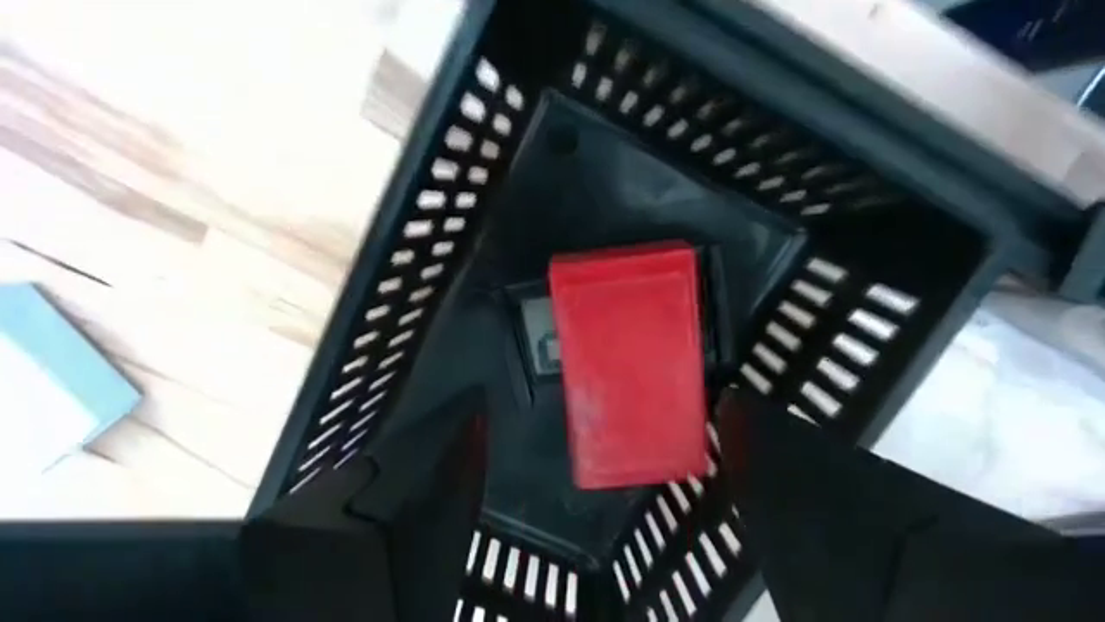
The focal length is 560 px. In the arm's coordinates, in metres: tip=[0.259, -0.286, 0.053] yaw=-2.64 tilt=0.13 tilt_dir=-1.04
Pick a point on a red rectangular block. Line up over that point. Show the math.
Red rectangular block: at (624, 287)
Spot straight below the gripper: (596, 361)
Offset right in the image ≈ 0.006 m
Offset up in the image ≈ 0.019 m
Image right, in the arm's axes = (cos(yaw), sin(yaw)) = (cos(-2.64), sin(-2.64)) = (-0.877, -0.481)
Image up, in the arm's axes = (-sin(yaw), cos(yaw)) = (0.481, -0.877)
Move = offset right · image right + offset up · image up = 0.006 · (-0.877, -0.481) + 0.019 · (0.481, -0.877) = (0.004, -0.020) m
Target = tip + move = (0.259, -0.286) + (0.004, -0.020) = (0.263, -0.306) m
Distance to move = √(0.004² + (-0.020)²) = 0.02040 m
Already lined up (within 0.02 m)? 0.02040 ≥ 0.02, so no
